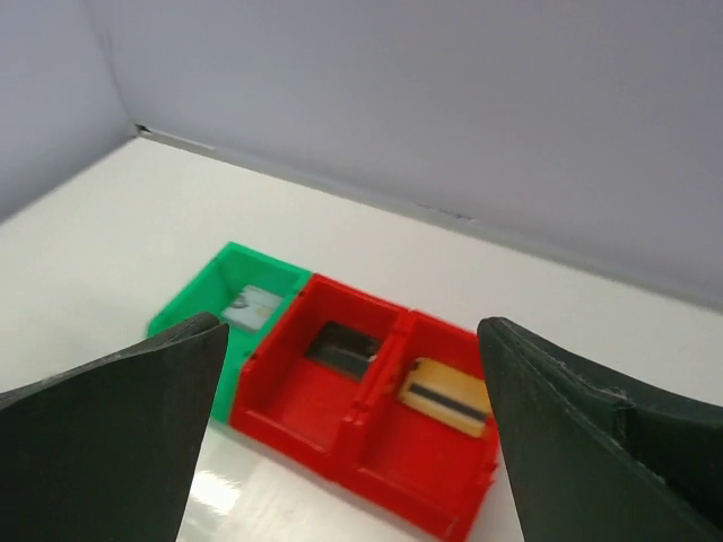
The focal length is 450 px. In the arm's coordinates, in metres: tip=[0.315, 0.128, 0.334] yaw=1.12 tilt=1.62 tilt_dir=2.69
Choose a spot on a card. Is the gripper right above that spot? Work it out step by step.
Card: at (437, 390)
Going straight down, the gripper lands: below the picture
Offset right in the picture ≈ 0.084 m
Offset up in the picture ≈ 0.141 m
Picture right, in the arm's axes = (cos(yaw), sin(yaw)) = (cos(1.12), sin(1.12)) = (0.436, 0.900)
Picture up, in the arm's axes = (-sin(yaw), cos(yaw)) = (-0.900, 0.436)
Move = offset right × picture right + offset up × picture up = 0.084 × (0.436, 0.900) + 0.141 × (-0.900, 0.436) = (-0.090, 0.137) m
Target = tip + move = (0.315, 0.128) + (-0.090, 0.137) = (0.225, 0.265) m
Distance to move = √((-0.090)² + 0.137²) = 0.164 m
Lined up (within 0.02 m)? 0.164 ≥ 0.02, so no
